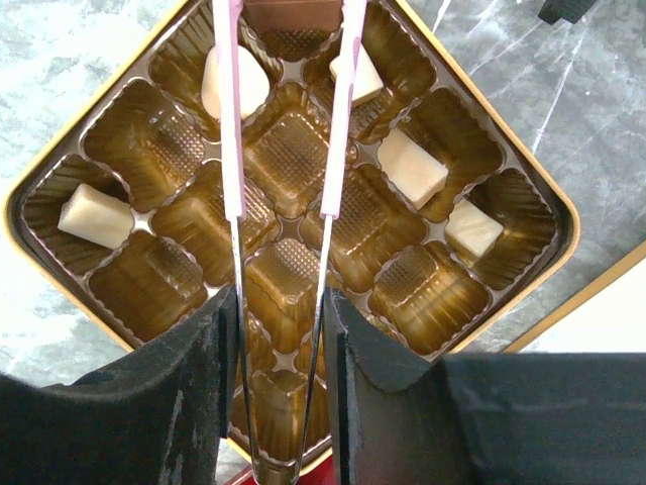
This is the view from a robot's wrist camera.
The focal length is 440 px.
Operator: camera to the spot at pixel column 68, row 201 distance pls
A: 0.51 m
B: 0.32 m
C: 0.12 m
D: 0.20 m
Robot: D
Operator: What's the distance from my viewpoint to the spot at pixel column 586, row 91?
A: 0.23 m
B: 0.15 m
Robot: A
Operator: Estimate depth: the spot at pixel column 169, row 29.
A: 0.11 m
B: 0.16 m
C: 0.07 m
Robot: B
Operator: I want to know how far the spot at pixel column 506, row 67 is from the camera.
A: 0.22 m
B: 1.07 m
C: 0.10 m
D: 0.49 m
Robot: A
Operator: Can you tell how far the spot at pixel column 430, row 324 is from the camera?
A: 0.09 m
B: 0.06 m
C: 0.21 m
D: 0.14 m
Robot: C
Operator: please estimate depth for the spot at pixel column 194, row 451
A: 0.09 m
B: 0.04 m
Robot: A
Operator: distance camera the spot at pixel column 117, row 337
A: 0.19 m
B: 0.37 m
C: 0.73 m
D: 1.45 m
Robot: A
